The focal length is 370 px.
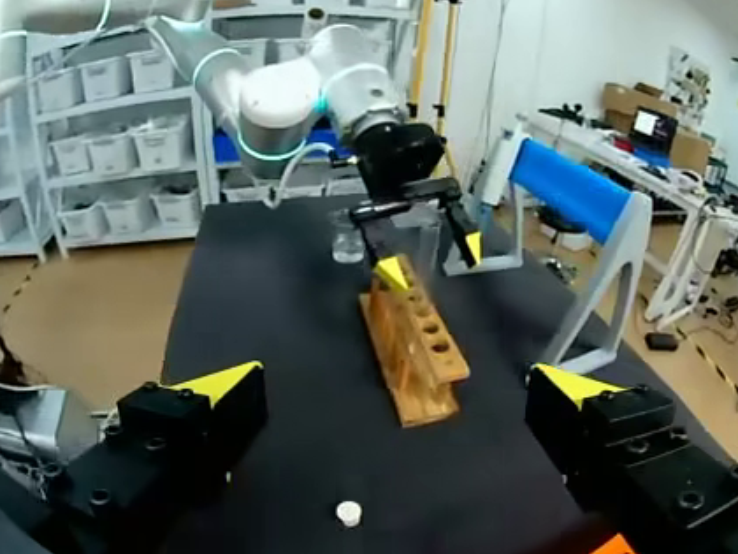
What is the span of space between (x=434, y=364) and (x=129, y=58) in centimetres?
224.1

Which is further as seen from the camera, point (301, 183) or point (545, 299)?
point (301, 183)

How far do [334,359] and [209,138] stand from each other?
175.1 centimetres

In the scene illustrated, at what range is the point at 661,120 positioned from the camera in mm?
1586

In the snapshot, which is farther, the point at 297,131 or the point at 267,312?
the point at 267,312

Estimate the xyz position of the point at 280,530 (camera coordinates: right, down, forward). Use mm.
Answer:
(-91, 249, 294)

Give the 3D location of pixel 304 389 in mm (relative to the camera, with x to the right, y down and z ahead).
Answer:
(-81, 142, 448)

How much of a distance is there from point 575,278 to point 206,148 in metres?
2.288

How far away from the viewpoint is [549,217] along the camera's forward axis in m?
1.903

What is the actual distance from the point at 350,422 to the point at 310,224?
20.00 inches

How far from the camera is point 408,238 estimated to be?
0.776 metres

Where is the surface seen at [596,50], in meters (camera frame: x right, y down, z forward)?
(2.047, -2.020, 2.425)

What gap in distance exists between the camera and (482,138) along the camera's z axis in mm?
2703

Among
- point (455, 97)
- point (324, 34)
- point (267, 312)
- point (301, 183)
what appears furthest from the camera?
point (455, 97)

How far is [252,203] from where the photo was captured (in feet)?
2.938

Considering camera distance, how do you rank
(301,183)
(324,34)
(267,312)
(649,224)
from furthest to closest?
(301,183) → (267,312) → (324,34) → (649,224)

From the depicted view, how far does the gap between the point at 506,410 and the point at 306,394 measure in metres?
0.247

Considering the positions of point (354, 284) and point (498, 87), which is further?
point (498, 87)

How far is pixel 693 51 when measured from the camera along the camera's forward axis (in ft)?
8.357

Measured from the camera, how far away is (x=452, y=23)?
1783 mm

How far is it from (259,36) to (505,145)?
2.094 metres

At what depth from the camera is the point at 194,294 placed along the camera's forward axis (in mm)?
585

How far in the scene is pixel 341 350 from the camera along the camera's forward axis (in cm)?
50.7
